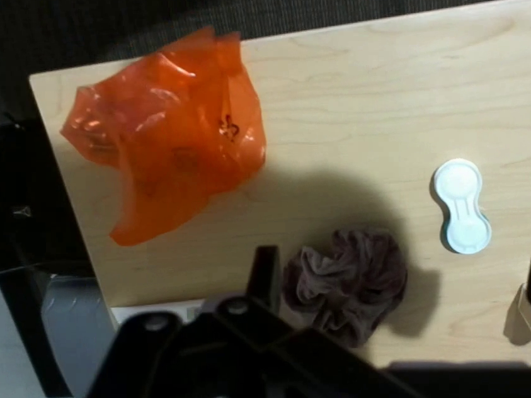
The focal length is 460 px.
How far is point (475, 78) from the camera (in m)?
0.293
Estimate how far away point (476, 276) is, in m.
0.341
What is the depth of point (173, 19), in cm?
101.3
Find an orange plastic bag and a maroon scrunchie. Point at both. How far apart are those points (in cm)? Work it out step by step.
Orange plastic bag: at (179, 135), depth ≈ 29.4 cm
Maroon scrunchie: at (349, 283), depth ≈ 31.1 cm
Difference in the image plane ≈ 14.6 cm
Depth difference = 31.1 − 29.4 = 1.7 cm
Distance = √(difference in the image plane² + depth difference²) = √(14.6² + 1.7²) = 14.7 cm
